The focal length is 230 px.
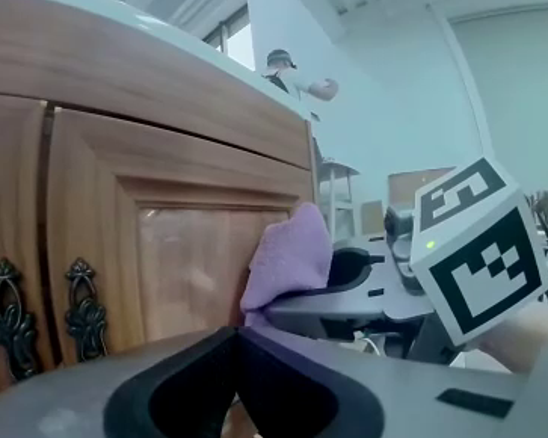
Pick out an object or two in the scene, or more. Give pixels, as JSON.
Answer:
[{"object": "handles", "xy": [17, 322]}]

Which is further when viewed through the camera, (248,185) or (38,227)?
(248,185)

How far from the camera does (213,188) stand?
162 millimetres

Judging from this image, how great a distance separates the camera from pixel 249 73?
0.686ft

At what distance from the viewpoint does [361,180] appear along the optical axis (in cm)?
218.4

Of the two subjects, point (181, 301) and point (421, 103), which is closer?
point (181, 301)

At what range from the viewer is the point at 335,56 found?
2231 millimetres

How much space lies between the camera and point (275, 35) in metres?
2.677

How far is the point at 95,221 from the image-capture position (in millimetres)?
93

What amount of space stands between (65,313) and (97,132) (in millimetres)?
95

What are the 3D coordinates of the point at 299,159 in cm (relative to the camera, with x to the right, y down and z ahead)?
(3.2, -7.2, 27.5)

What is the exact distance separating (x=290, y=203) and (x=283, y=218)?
20 mm

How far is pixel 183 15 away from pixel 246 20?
4.481 feet

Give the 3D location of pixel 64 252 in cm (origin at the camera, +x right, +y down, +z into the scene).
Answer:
(-9.7, 1.7, 7.8)

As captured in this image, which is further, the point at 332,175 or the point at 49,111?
the point at 332,175

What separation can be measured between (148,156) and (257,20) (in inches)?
160.84

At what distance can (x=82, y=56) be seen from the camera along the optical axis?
3.22 inches

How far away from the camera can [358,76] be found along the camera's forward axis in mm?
2120
